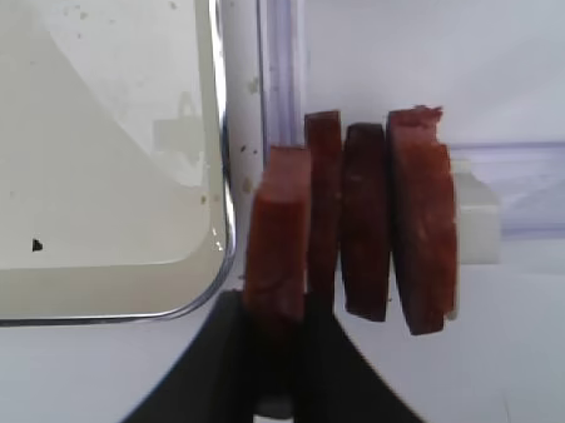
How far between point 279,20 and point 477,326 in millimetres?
132

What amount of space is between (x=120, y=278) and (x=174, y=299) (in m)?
0.025

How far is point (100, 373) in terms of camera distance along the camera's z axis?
0.240 m

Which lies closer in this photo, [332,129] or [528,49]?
[332,129]

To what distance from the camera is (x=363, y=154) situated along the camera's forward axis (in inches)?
6.50

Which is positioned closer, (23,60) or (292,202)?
(292,202)

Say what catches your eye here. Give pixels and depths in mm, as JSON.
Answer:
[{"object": "meat patties", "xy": [365, 219], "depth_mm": 161}]

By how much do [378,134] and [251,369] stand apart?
83 mm

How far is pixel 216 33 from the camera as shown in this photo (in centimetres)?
17.9

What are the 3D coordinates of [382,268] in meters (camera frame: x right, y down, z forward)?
(0.027, 0.015, 0.165)

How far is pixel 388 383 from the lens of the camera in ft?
0.785

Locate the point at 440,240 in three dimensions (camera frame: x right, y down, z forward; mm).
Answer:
(37, 7, 146)

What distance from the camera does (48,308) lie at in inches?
8.28

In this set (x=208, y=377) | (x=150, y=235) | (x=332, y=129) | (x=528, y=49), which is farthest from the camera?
(x=150, y=235)

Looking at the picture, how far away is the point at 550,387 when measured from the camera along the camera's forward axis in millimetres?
238

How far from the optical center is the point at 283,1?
0.642 ft

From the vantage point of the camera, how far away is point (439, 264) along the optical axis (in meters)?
0.148

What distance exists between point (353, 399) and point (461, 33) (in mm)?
150
